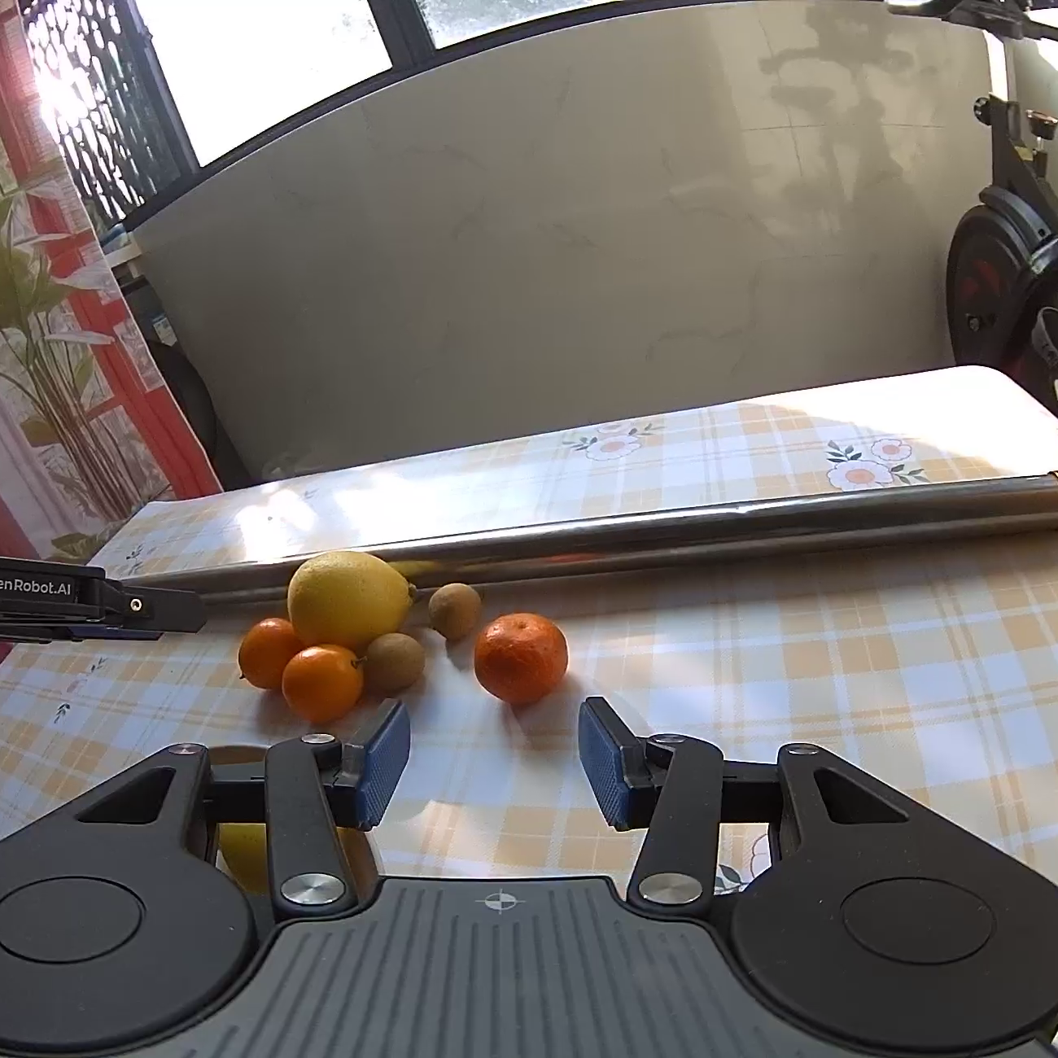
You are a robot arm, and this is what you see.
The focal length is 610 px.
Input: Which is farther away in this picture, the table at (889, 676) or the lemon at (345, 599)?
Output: The lemon.
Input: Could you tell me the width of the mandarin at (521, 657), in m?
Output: 0.041 m.
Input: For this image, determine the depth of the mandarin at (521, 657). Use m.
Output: 0.242 m.
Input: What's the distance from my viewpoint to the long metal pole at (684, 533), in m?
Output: 0.276 m.
